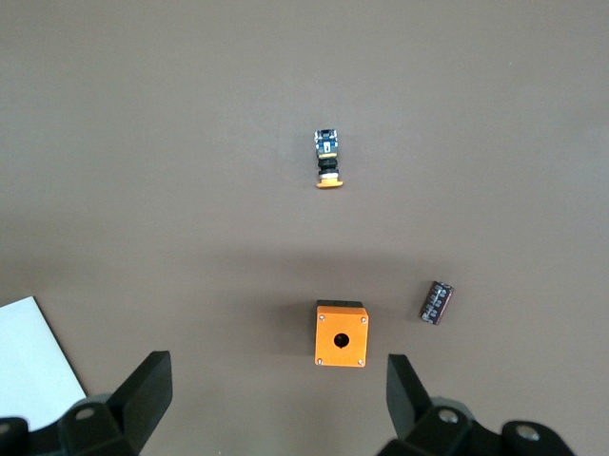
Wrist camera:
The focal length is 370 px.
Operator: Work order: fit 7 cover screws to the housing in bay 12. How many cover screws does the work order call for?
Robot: The work order calls for 7 cover screws.
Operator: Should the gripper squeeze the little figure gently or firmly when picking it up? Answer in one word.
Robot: Gently
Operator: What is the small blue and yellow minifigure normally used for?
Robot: It is normally used as a toy for play or building sets.
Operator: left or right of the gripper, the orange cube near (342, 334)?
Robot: Right
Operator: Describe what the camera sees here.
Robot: A plain grey-brown surface holds a little blue and yellow figure, an orange block with a round dark hole, and a small dark cylinder with pale markings. Part of a flat white object shows at the left edge. Two black gripper fingers reach in from the bottom.
